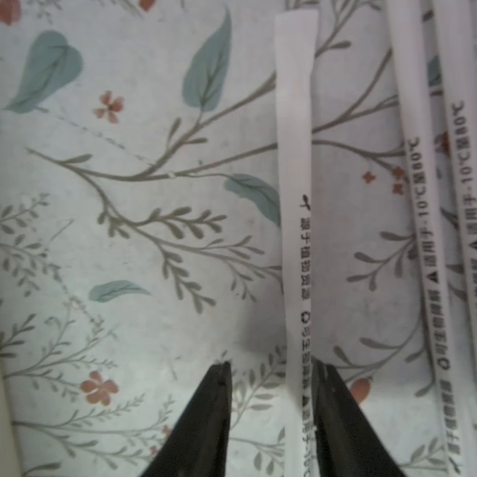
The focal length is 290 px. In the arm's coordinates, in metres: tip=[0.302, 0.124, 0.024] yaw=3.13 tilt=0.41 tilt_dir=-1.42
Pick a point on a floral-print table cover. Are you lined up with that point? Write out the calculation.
Floral-print table cover: pixel (121, 168)
Spot straight below the gripper: (274, 359)
Error right in the picture ≈ -0.057 m
Error up in the picture ≈ 0.067 m
Picture right, in the arm's axes = (cos(yaw), sin(yaw)) = (cos(3.13), sin(3.13)) = (-1.000, 0.012)
Picture up, in the arm's axes = (-sin(yaw), cos(yaw)) = (-0.012, -1.000)
Move = error right × picture right + error up × picture up = -0.057 × (-1.000, 0.012) + 0.067 × (-0.012, -1.000) = (0.056, -0.068) m
Goal = tip + move = (0.302, 0.124) + (0.056, -0.068) = (0.358, 0.056) m
Distance to move = √(0.056² + (-0.068)²) = 0.088 m
Lined up (within 0.02 m)? 0.088 ≥ 0.02, so no
